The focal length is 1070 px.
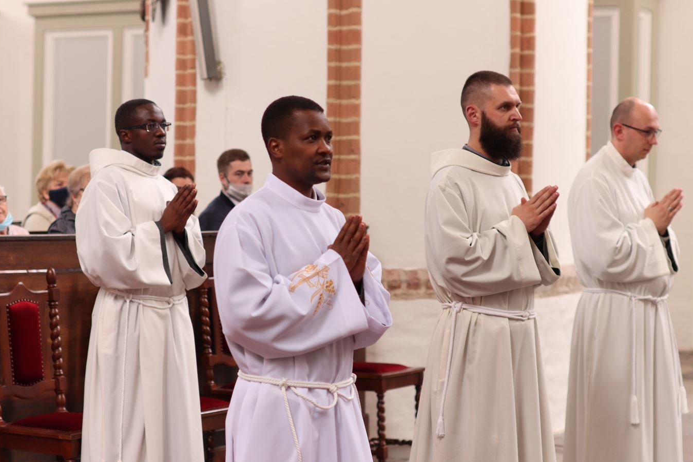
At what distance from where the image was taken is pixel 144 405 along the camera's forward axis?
4.58m

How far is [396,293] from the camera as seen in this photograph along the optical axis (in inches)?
273

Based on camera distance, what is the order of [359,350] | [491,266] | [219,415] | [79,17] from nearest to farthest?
[491,266] < [219,415] < [359,350] < [79,17]

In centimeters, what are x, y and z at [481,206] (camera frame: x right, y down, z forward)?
(53, -10, 425)

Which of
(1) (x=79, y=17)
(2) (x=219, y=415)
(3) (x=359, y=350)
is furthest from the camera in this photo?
(1) (x=79, y=17)

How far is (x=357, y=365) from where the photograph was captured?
6.27 meters

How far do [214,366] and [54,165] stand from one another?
8.44ft

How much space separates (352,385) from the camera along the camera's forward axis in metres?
3.19

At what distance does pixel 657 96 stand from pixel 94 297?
26.7 ft

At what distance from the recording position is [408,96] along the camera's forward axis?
22.6ft

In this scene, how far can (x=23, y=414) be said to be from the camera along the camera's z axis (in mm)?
5080

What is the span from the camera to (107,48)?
40.9ft

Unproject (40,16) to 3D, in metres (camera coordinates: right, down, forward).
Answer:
(-3.62, -2.54, 12.70)

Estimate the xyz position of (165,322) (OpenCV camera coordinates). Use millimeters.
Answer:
(-794, 399, 4694)

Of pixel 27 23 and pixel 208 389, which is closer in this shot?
pixel 208 389

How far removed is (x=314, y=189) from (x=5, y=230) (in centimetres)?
358

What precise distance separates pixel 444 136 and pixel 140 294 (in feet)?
9.31

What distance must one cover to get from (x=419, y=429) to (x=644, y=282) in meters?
1.53

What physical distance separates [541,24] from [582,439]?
320 cm

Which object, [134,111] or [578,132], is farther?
[578,132]

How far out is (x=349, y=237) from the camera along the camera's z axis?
2986mm

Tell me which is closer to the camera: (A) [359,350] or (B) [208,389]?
(B) [208,389]

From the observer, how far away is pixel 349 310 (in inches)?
118
